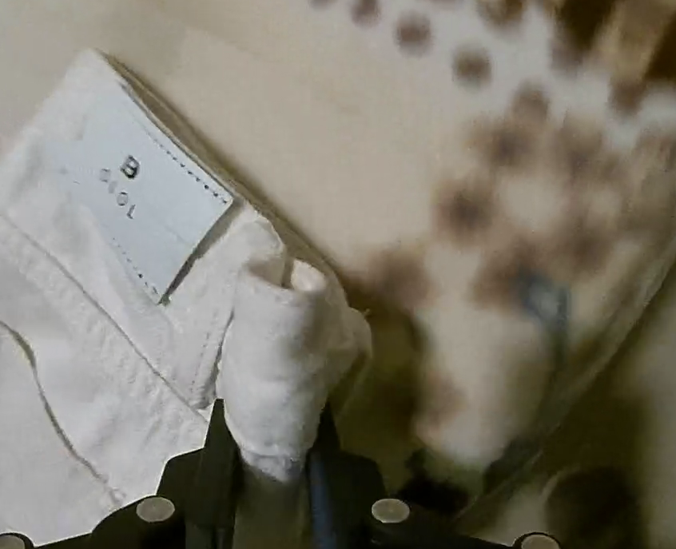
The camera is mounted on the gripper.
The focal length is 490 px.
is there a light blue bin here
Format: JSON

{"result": false}

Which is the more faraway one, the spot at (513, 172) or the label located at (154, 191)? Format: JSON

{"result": "label located at (154, 191)"}

